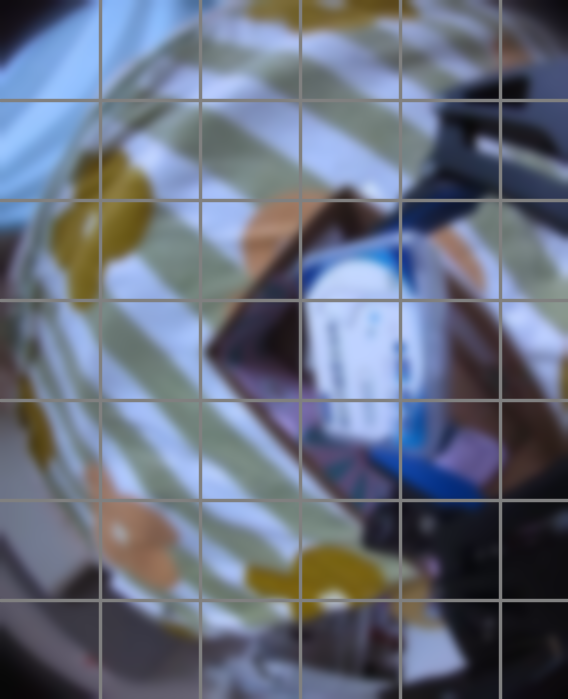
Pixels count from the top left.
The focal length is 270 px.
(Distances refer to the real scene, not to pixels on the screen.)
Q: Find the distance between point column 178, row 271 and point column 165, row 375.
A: 12.6 cm
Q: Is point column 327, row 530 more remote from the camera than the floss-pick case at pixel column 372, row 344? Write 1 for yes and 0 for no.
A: 1
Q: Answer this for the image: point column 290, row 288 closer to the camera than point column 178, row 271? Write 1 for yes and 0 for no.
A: 1
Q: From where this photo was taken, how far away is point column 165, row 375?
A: 30.4 cm
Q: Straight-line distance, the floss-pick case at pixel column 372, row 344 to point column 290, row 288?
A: 14.1 cm
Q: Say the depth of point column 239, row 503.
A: 31.0 cm
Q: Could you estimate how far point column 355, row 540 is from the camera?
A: 27.8 cm
